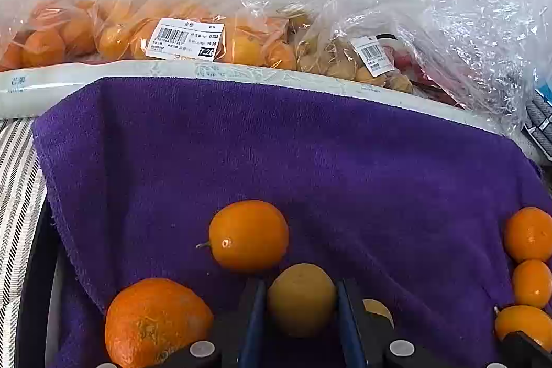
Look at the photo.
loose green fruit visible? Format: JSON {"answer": false}
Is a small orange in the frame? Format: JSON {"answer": true}
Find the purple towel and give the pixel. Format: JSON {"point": [305, 156]}
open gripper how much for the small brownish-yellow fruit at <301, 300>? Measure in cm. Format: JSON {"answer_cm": 2.7}
